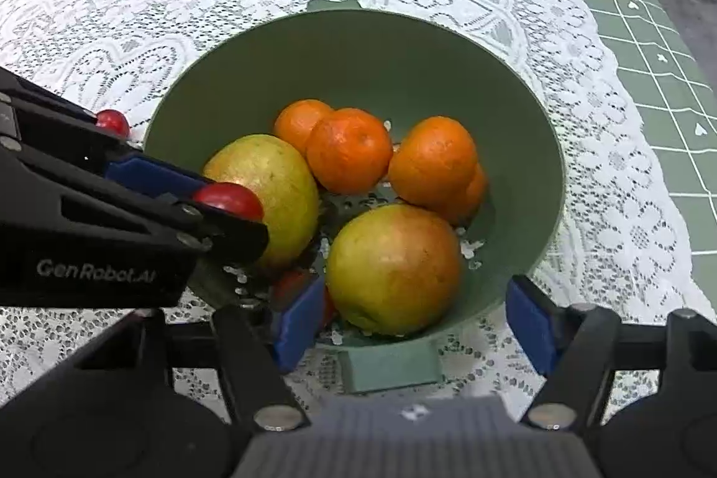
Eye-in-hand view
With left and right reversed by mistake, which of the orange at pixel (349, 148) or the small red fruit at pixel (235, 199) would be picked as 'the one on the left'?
The orange
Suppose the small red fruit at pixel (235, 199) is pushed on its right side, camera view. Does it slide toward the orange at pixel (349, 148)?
No
